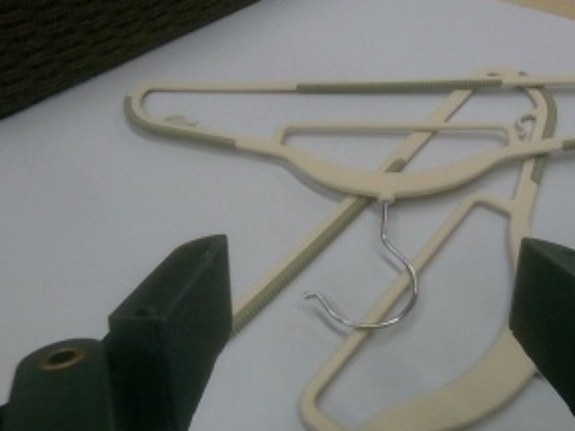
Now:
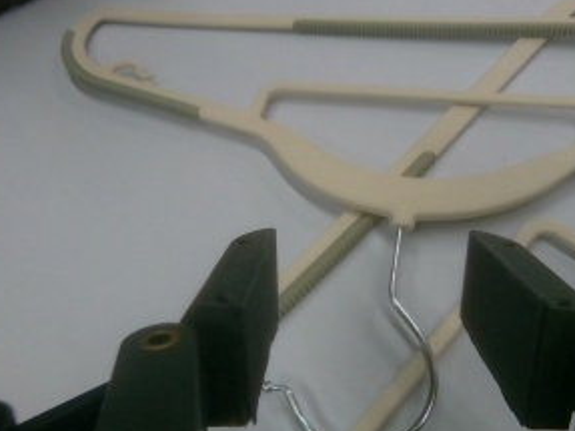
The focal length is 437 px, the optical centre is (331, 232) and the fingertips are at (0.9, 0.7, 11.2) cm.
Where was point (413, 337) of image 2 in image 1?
[400, 265]
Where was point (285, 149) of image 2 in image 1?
[300, 162]
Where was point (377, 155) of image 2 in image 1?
[365, 163]
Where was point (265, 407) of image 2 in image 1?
[302, 314]
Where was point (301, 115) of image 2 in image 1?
[309, 142]
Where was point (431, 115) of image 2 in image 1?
[399, 138]
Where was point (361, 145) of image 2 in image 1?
[353, 157]
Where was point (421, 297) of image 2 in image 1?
[403, 244]
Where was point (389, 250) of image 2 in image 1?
[379, 218]
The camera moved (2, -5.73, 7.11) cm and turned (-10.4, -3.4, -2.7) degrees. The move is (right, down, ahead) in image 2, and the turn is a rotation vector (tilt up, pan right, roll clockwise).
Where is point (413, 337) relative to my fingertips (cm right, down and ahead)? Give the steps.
Match in image 1: (400, 265)
Lens distortion: small
Without the rotation = (400, 265) rotated by (10.4, 3.4, 2.7) degrees = (427, 189)
Shift in y = 189 − 337 = -148 px
Pixels from centre = 189 − 232 = -43 px
Depth = (focal length × move down − pixels from centre × move ahead) ÷ shift = (437 × (-5.73) − (-43) × 7.11) ÷ (-148) = (-2504.01 − (-305.73)) ÷ (-148) = -2198.28 ÷ (-148) = 14.9 cm
Right of the camera = (x − centre x) × depth ÷ focal length = (413 − 331) × 14.9 ÷ 437 = 2.8 cm
Down from the camera = (y − centre y) × depth ÷ focal length = (337 − 232) × 14.9 ÷ 437 = 3.6 cm
Offset = (right, down, depth) − fingertips = (2.8, 3.6, 14.9) − (0.9, 0.7, 11.2) = (1.9, 2.9, 3.7) cm
Is that point where the fingertips would close? no
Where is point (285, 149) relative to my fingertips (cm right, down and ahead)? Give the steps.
Match in image 1: (300, 162)
Lens distortion: small
Without the rotation = (300, 162) rotated by (10.4, 3.4, 2.7) degrees = (331, 77)
Shift in y = 77 − 149 = -72 px
Pixels from centre = 77 − 232 = -155 px
Depth = (focal length × move down − pixels from centre × move ahead) ÷ shift = (437 × (-5.73) − (-155) × 7.11) ÷ (-72) = (-2504.01 − (-1102.05)) ÷ (-72) = -1401.96 ÷ (-72) = 19.5 cm
Right of the camera = (x − centre x) × depth ÷ focal length = (285 − 331) × 19.5 ÷ 437 = -2.1 cm
Down from the camera = (y − centre y) × depth ÷ focal length = (149 − 232) × 19.5 ÷ 437 = -3.7 cm
Offset = (right, down, depth) − fingertips = (-2.1, -3.7, 19.5) − (0.9, 0.7, 11.2) = (-3.0, -4.4, 8.3) cm
Is that point where the fingertips would close? no
